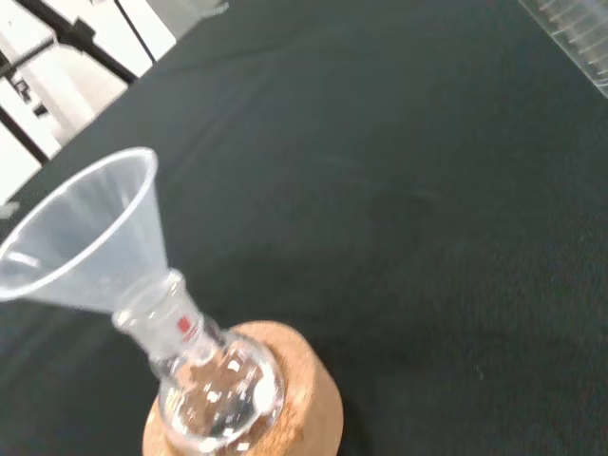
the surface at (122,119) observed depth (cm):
67.2
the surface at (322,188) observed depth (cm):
38.8
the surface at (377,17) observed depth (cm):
57.0
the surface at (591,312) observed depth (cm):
23.6
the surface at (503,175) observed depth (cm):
32.0
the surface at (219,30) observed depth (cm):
77.2
